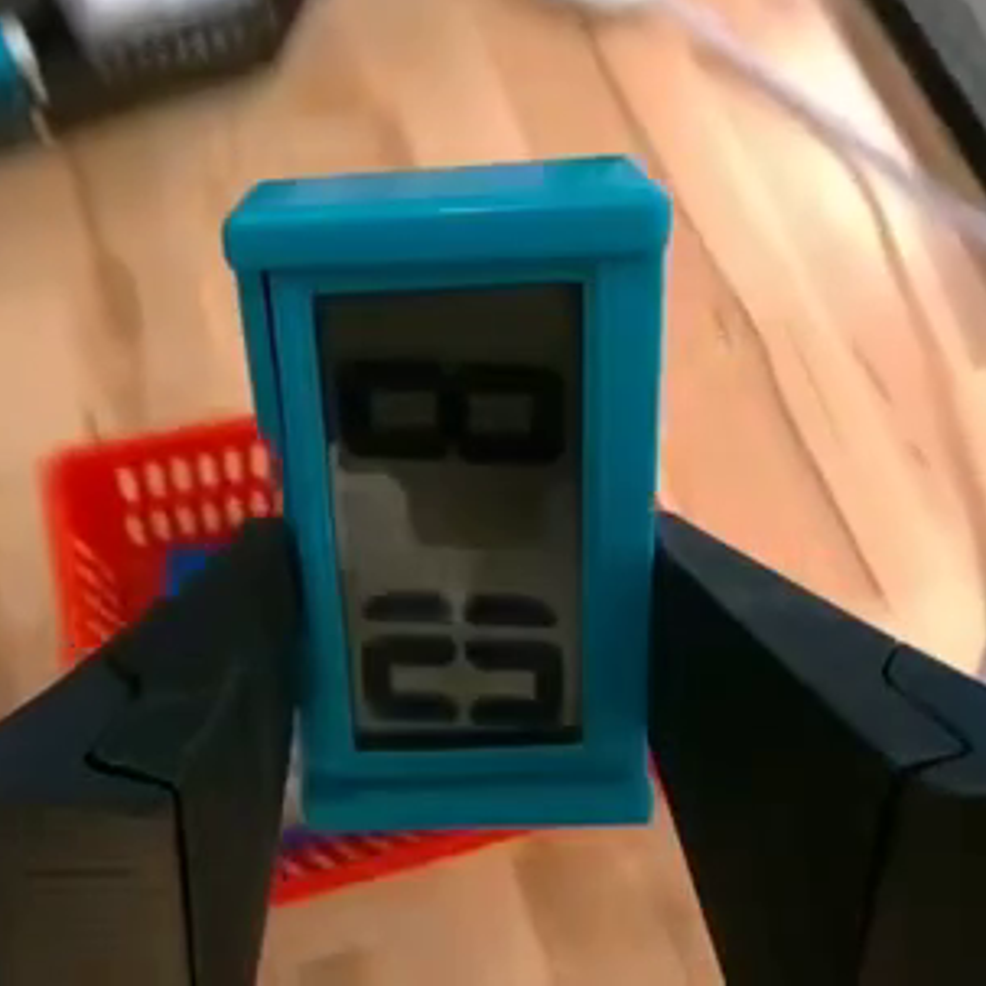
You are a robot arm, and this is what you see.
Query: Tapping the red tray at x=144, y=496 on its right edge sends it which way, away from the centre or toward the centre of the image?
Result: Away from the centre
Query: If you were moving the red tray at x=144, y=496 instead, would you move it right or left, as the camera sees it, to put it dead centre?
Result: Right
